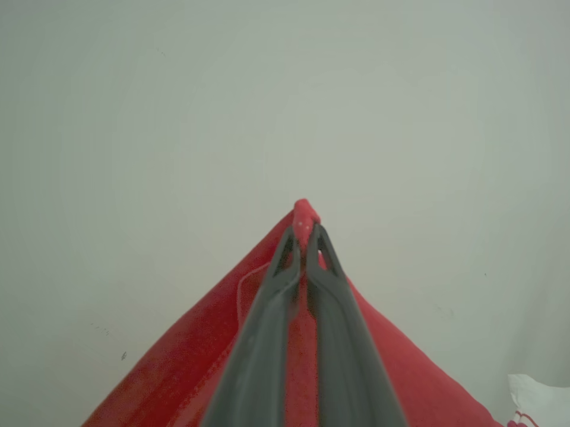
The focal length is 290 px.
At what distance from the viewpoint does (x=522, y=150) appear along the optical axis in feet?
1.542

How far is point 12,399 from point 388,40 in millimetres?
582

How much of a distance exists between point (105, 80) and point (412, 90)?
359 mm

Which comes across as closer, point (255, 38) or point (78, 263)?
point (78, 263)

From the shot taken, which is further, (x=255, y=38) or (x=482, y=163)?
(x=482, y=163)

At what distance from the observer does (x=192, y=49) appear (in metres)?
0.314

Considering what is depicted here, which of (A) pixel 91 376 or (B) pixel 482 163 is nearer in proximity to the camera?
(A) pixel 91 376

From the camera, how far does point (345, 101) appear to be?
0.357 metres

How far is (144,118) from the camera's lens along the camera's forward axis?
306mm

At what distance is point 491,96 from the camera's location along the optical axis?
0.419 meters

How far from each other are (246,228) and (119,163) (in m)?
0.148

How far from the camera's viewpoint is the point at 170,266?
327 millimetres

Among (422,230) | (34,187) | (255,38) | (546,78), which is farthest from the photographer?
(546,78)

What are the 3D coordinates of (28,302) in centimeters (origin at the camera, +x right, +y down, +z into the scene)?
(-25.1, 8.8, 28.0)

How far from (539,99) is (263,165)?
504 mm

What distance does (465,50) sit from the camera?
39.9 centimetres

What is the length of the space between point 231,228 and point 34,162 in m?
0.199

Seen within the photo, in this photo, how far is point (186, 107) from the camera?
316 mm

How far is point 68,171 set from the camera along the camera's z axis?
29.1cm

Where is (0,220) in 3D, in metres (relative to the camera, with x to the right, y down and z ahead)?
(-0.268, 0.007, 0.272)

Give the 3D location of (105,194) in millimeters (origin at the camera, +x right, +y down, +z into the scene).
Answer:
(-184, -20, 303)

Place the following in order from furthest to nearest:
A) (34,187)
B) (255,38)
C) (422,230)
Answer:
(422,230) > (255,38) > (34,187)

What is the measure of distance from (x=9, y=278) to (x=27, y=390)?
0.116 metres
